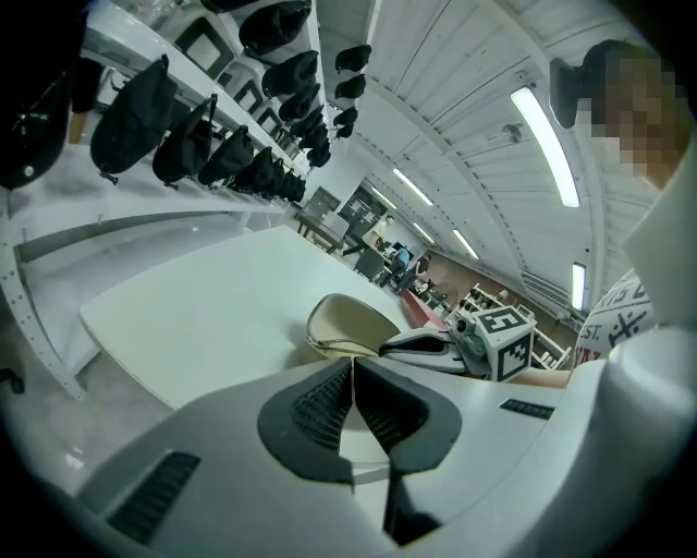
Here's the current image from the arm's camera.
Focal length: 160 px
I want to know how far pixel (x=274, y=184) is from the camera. 85.3 centimetres.
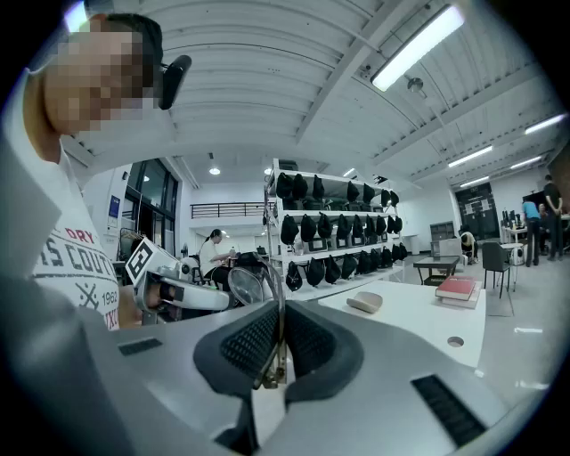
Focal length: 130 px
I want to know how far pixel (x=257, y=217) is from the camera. 604.3 centimetres.
